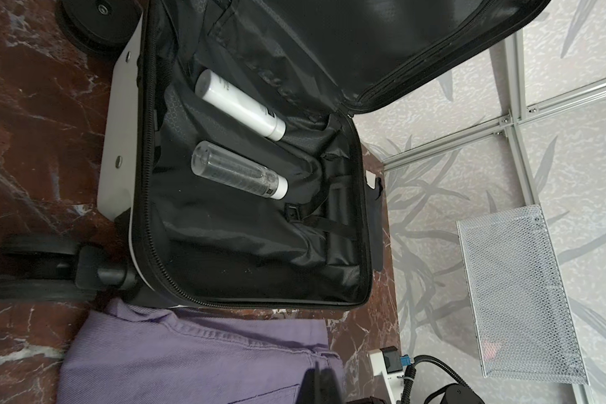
If I draw an arrow from the white tube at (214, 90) to the gripper, does it point left or right?
A: left B: right
Answer: B
If the robot pushed the white tube sideways toward the luggage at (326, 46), would it push to the left or right, as seen by the camera?
A: left B: right
Answer: B
